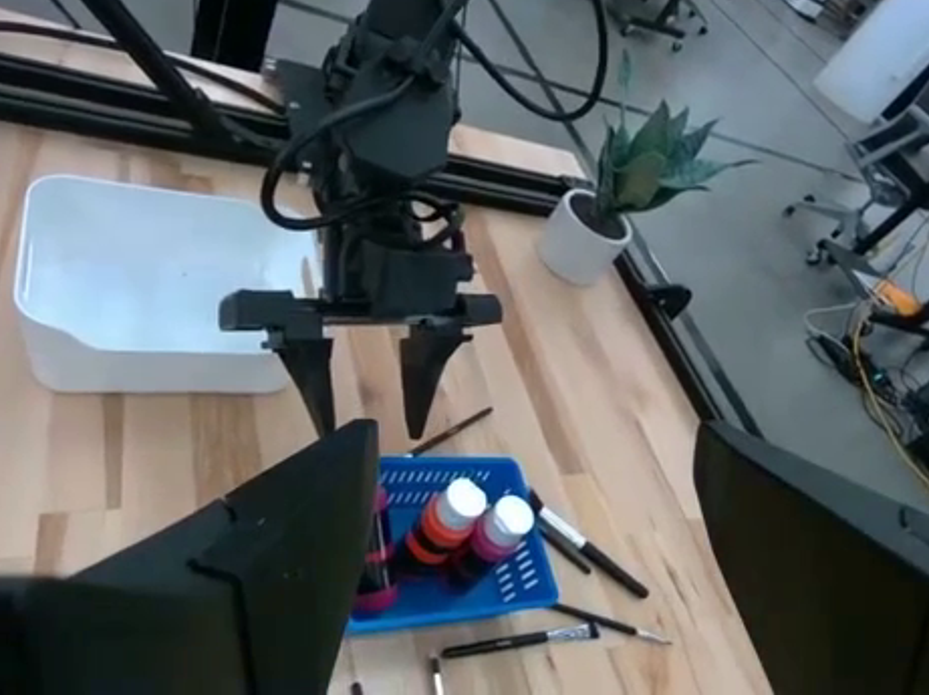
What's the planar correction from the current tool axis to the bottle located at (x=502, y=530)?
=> Right by 4 mm / down by 206 mm.
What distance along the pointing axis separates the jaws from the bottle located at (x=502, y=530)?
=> ~251 mm.
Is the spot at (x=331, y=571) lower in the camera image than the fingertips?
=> Yes.
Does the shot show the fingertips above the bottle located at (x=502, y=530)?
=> Yes.
